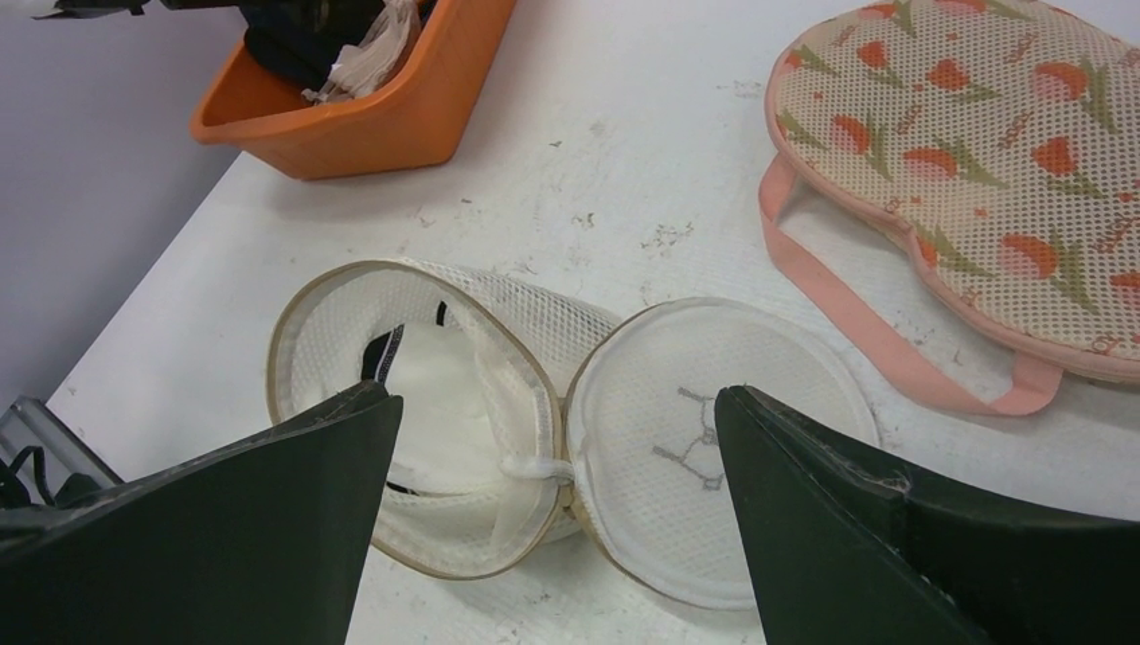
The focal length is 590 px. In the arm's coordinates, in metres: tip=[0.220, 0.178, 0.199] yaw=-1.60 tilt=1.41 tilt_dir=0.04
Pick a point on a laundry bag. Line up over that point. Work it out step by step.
Laundry bag: pixel (952, 106)
Spot straight below the gripper: (691, 516)
Offset right in the image ≈ 0.174 m
Offset up in the image ≈ 0.210 m
Image right, in the arm's axes = (cos(yaw), sin(yaw)) = (cos(-1.60), sin(-1.60)) = (-0.029, -1.000)
Image up, in the arm's axes = (-sin(yaw), cos(yaw)) = (1.000, -0.029)
Move = offset right · image right + offset up · image up = 0.174 · (-0.029, -1.000) + 0.210 · (1.000, -0.029) = (0.205, -0.180) m
Goal = tip + move = (0.220, 0.178) + (0.205, -0.180) = (0.425, -0.002) m
Distance to move = √(0.205² + (-0.180)²) = 0.273 m
Lined up already (within 0.02 m)? 0.273 ≥ 0.02, so no
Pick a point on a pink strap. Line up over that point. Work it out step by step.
Pink strap: pixel (904, 366)
Spot straight below the gripper: (691, 516)
Offset right in the image ≈ 0.115 m
Offset up in the image ≈ 0.073 m
Image right, in the arm's axes = (cos(yaw), sin(yaw)) = (cos(-1.60), sin(-1.60)) = (-0.029, -1.000)
Image up, in the arm's axes = (-sin(yaw), cos(yaw)) = (1.000, -0.029)
Move = offset right · image right + offset up · image up = 0.115 · (-0.029, -1.000) + 0.073 · (1.000, -0.029) = (0.070, -0.117) m
Goal = tip + move = (0.220, 0.178) + (0.070, -0.117) = (0.290, 0.061) m
Distance to move = √(0.070² + (-0.117)²) = 0.136 m
Lined up already (within 0.02 m)? 0.136 ≥ 0.02, so no
